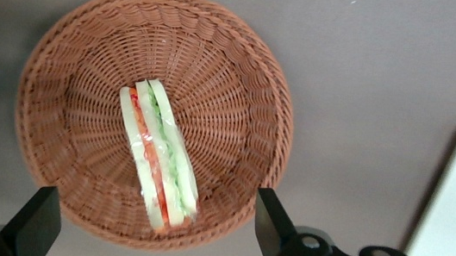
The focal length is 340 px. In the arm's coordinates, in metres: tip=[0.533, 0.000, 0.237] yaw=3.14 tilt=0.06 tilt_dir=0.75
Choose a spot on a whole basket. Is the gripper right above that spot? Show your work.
Whole basket: at (128, 37)
Where the gripper would land: (182, 91)
Error right in the image ≈ -0.059 m
Error up in the image ≈ 0.061 m
Image right, in the arm's axes = (cos(yaw), sin(yaw)) = (cos(3.14), sin(3.14)) = (-1.000, 0.002)
Image up, in the arm's axes = (-sin(yaw), cos(yaw)) = (-0.002, -1.000)
Move = error right · image right + error up · image up = -0.059 · (-1.000, 0.002) + 0.061 · (-0.002, -1.000) = (0.059, -0.061) m
Target = tip + move = (0.533, 0.000) + (0.059, -0.061) = (0.592, -0.061) m
Length of the move = √(0.059² + (-0.061)²) = 0.085 m
Lined up (within 0.02 m)? 0.085 ≥ 0.02, so no
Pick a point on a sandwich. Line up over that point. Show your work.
Sandwich: at (162, 162)
Where the gripper would land: (182, 91)
Error right in the image ≈ -0.015 m
Error up in the image ≈ -0.050 m
Image right, in the arm's axes = (cos(yaw), sin(yaw)) = (cos(3.14), sin(3.14)) = (-1.000, 0.002)
Image up, in the arm's axes = (-sin(yaw), cos(yaw)) = (-0.002, -1.000)
Move = error right · image right + error up · image up = -0.015 · (-1.000, 0.002) + (-0.050) · (-0.002, -1.000) = (0.015, 0.050) m
Target = tip + move = (0.533, 0.000) + (0.015, 0.050) = (0.548, 0.050) m
Length of the move = √(0.015² + 0.050²) = 0.052 m
Lined up to begin with (within 0.02 m)? 0.052 ≥ 0.02, so no
